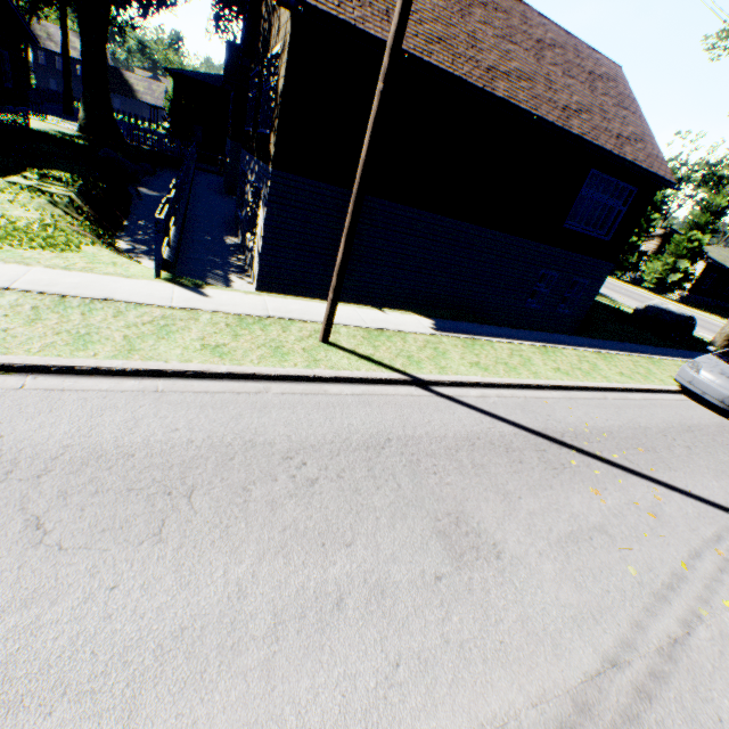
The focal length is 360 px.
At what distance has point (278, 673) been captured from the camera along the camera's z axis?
249 centimetres

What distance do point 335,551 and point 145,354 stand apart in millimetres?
3771

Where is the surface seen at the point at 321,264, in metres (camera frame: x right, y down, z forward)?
(-1.37, -3.19, 11.68)

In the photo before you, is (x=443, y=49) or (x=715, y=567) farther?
(x=443, y=49)

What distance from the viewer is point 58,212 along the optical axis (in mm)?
10648

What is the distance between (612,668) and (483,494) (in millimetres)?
1863

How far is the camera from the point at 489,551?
385 centimetres

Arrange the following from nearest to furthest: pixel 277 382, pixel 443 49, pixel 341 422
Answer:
pixel 341 422, pixel 277 382, pixel 443 49

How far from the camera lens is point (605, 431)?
713 cm

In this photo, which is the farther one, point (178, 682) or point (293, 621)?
point (293, 621)

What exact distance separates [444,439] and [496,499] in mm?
1134

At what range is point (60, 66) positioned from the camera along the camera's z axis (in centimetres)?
6744

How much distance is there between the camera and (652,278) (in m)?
37.6

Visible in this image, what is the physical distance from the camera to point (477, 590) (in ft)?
11.3

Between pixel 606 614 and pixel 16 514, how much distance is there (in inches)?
211

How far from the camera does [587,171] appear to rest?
1330cm

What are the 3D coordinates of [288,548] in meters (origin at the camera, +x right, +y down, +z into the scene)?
(-0.68, 1.66, 3.29)

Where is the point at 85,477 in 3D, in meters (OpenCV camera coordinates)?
(-2.58, 1.05, 3.37)

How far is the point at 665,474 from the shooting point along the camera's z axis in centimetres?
628

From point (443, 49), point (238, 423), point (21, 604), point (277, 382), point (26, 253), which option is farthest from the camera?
point (443, 49)

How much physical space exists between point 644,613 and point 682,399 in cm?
908

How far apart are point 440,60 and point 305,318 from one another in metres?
8.21

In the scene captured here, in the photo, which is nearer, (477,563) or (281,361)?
(477,563)
